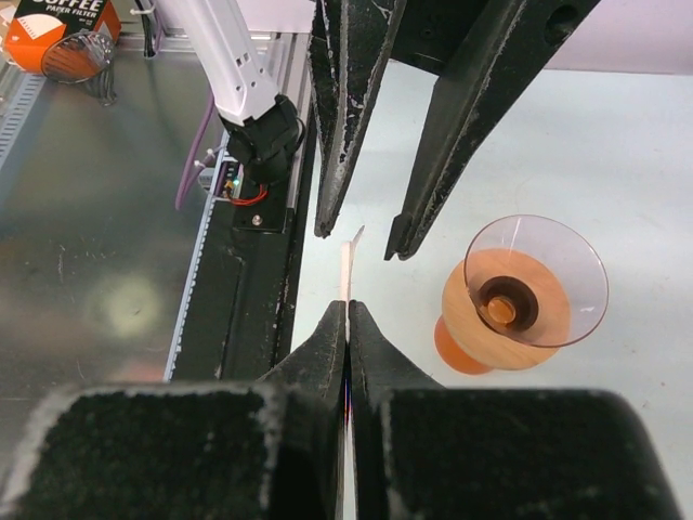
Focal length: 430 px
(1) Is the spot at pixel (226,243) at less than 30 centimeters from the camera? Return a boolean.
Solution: false
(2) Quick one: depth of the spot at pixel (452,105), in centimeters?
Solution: 13.3
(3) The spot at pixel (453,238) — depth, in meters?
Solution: 0.587
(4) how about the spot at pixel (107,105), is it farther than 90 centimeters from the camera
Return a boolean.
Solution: false
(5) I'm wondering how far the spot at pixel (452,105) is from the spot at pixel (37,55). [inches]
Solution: 30.6
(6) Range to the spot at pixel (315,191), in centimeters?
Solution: 62.5
